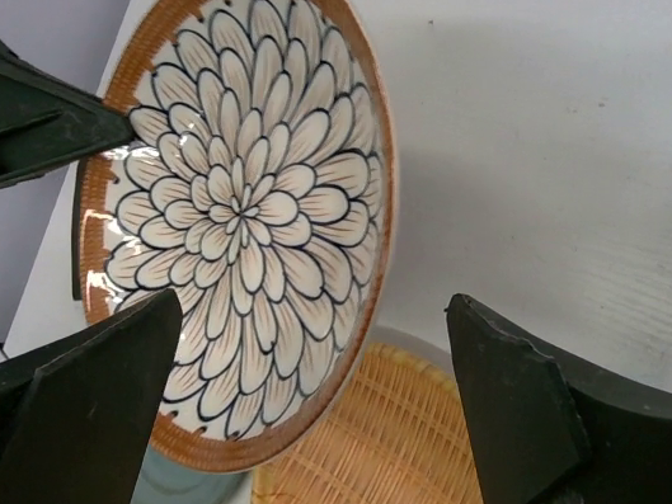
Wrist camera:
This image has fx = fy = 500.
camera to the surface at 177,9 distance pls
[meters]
It's roughly 0.227 meters from the lens.
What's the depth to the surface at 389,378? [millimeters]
Looks like 337 millimeters.
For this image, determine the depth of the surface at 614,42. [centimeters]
Depth: 30.7 centimeters.
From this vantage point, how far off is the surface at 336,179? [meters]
I'd estimate 0.179 meters.
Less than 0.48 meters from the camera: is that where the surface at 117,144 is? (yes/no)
yes
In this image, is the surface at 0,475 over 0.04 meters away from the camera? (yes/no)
yes
